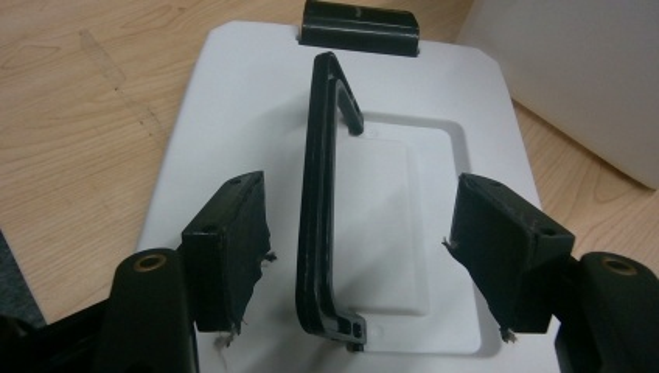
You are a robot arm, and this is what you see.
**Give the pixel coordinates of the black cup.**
No black cup visible.

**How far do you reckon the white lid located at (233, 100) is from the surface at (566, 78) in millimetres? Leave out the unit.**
187

